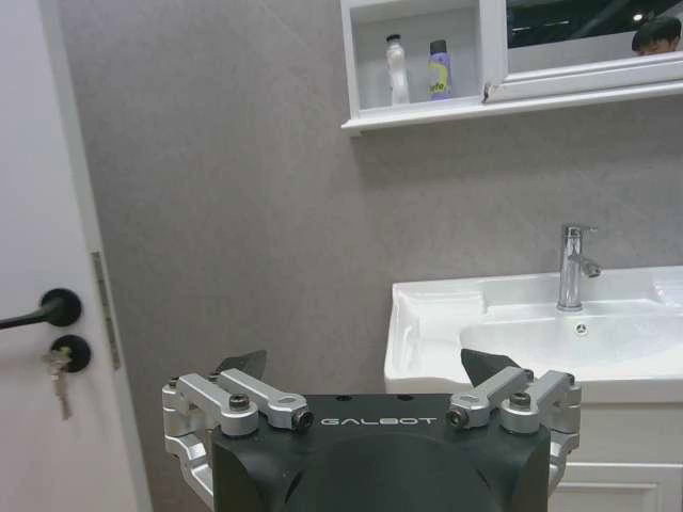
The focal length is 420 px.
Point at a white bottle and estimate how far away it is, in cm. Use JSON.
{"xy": [397, 70], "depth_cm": 83.2}
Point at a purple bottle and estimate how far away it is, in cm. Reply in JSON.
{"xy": [439, 70], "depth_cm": 81.7}
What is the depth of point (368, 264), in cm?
98.8
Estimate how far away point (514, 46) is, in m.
0.81
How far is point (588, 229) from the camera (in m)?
0.84
